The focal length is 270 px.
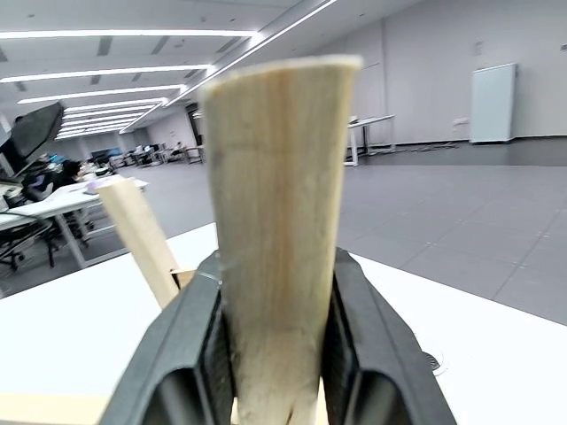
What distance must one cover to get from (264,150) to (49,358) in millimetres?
507

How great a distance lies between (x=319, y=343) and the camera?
0.066m

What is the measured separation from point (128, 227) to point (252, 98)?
21.5cm

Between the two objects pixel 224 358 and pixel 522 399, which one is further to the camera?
pixel 522 399

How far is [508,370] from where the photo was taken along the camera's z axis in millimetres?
247

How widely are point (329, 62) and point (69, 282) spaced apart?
0.760 meters

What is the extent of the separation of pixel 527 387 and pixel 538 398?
0.012 metres

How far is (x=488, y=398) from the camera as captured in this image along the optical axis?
0.228 m

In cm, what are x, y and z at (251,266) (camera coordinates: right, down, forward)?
(-0.6, 0.8, 5.5)

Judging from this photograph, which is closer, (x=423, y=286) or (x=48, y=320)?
(x=423, y=286)

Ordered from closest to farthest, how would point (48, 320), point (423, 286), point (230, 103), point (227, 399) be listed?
1. point (230, 103)
2. point (227, 399)
3. point (423, 286)
4. point (48, 320)

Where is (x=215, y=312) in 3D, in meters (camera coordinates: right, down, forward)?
(-0.015, 0.019, 0.062)

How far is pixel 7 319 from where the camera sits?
1.642ft

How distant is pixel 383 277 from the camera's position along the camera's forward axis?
0.413 meters

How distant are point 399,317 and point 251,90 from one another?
0.181 ft

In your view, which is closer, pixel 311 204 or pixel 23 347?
pixel 311 204

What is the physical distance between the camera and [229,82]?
4.3 cm

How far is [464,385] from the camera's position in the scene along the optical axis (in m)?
0.244

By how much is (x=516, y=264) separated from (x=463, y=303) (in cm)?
144.7

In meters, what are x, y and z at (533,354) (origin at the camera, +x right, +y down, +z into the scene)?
(0.242, 0.121, 0.255)

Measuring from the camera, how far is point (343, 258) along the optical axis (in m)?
0.076

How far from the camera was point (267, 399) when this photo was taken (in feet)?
0.230

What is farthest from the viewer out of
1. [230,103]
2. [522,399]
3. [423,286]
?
[423,286]
